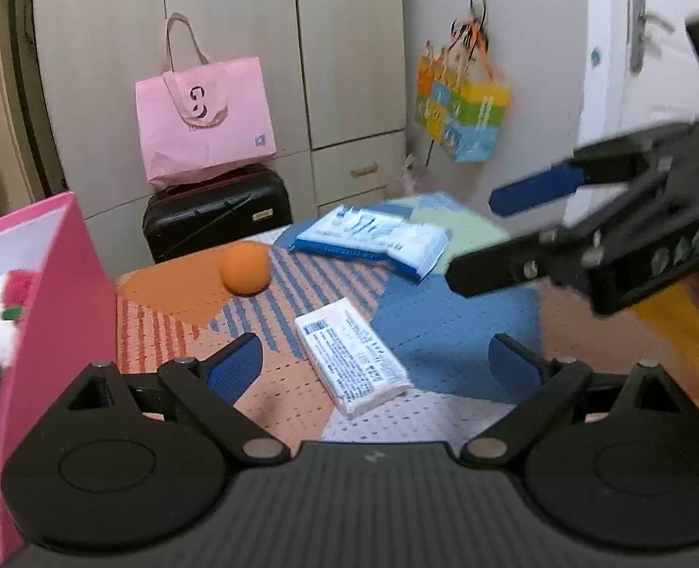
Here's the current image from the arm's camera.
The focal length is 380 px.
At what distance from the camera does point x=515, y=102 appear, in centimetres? 72.3 centimetres
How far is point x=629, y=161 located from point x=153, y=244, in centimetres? 84.3 centimetres
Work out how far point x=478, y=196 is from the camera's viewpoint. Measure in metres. 0.971 metres
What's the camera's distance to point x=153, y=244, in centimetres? 76.3 centimetres
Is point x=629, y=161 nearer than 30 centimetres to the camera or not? yes
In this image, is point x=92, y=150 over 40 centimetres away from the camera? yes
